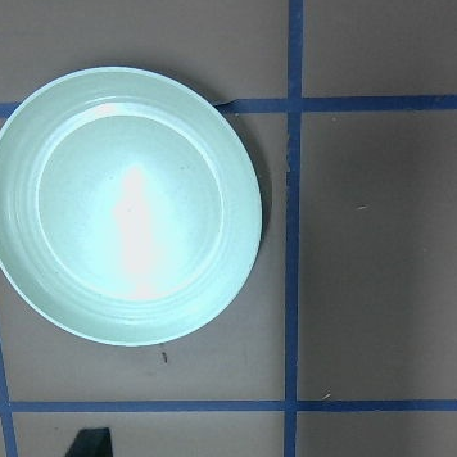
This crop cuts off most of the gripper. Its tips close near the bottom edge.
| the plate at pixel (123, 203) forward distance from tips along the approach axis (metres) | 0.29 |
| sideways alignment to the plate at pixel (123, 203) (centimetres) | left by 11 |
